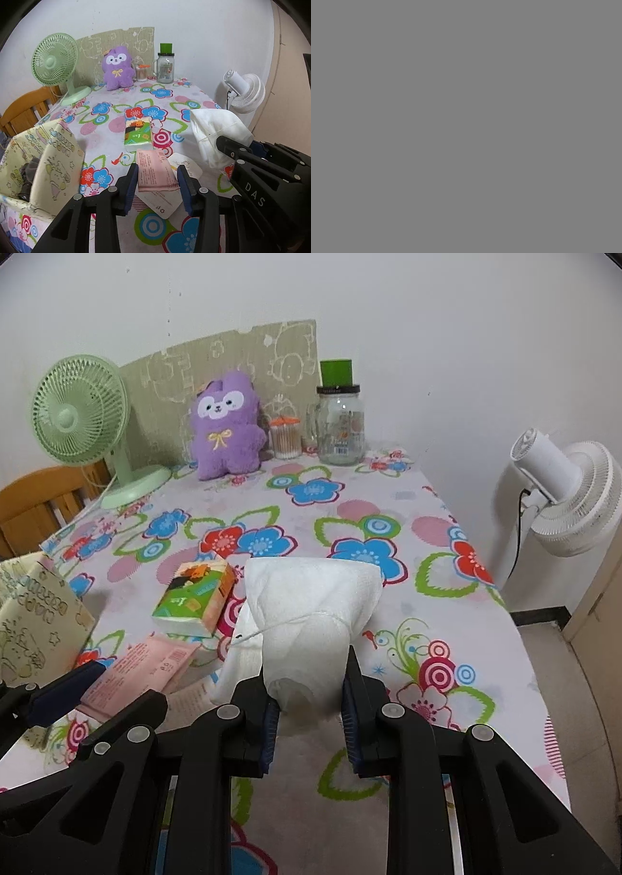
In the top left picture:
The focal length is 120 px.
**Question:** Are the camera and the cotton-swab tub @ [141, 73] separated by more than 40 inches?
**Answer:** no

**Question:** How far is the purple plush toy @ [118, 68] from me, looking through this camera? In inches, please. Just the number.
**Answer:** 17

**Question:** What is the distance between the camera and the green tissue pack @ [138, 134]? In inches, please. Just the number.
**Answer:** 9

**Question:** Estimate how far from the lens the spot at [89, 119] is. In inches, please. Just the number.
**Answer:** 12

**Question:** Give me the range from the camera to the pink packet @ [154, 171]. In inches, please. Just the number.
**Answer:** 5

